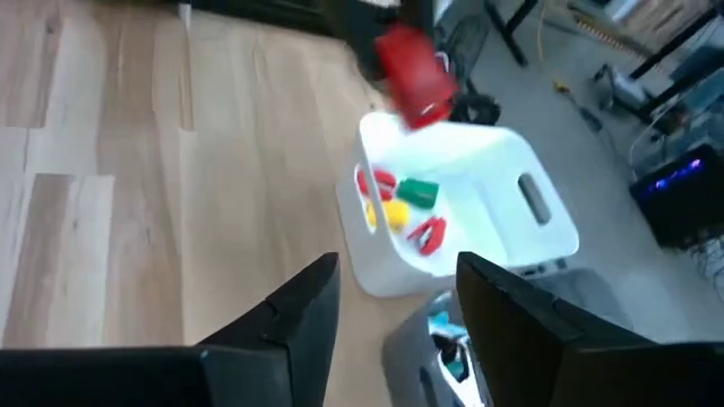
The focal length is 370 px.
How far is the surface at (44,103) from me, looking through this camera? A rough figure will do. Say it as you would aloud.
Two hundred seventy-two millimetres

How far from the camera would you say the surface at (537,372) is? A rough figure will do. Say it as you would aloud.
Sixty-five millimetres

Distance, the surface at (689,294) to the surface at (240,222)? A rough figure will do. Say it as you would aloud.
Two thousand six hundred ninety-one millimetres

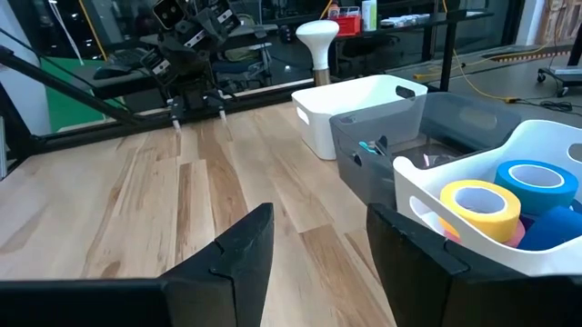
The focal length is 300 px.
How far is the surface at (447,144) from me, looking through this camera? A rough figure will do. Say it as you would aloud.
Four hundred forty-three millimetres

How far from the camera would you say the surface at (306,246) is? A rough figure will do. Say it as you would aloud.
Three hundred four millimetres

Distance, the surface at (289,154) to the surface at (491,166)? A rough figure will do. Say it as you would aloud.
Two hundred eighty-two millimetres

